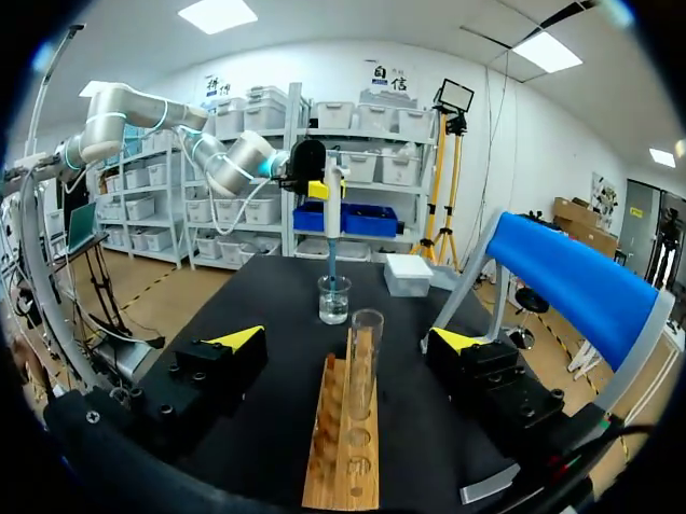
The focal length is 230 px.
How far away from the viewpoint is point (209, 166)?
475mm

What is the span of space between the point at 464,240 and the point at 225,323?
8.468 ft

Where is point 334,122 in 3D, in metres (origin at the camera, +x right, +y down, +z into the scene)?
(-0.069, -1.051, 1.557)

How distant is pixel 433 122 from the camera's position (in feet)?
4.999

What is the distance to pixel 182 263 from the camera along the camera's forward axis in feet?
7.431

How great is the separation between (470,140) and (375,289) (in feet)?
7.579

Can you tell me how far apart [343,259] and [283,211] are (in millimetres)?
643

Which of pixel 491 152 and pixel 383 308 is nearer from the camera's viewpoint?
pixel 383 308

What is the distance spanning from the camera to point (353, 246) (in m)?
2.184

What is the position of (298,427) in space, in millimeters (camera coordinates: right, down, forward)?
(-59, 221, 230)

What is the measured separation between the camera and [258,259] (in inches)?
28.51

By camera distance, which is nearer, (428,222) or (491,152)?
(428,222)

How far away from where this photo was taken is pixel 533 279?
182 mm

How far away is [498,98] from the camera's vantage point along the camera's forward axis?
1.694 meters

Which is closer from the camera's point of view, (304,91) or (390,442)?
(390,442)

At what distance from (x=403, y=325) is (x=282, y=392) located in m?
0.276

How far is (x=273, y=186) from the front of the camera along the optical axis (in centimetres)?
224.3

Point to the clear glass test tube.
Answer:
(367, 360)
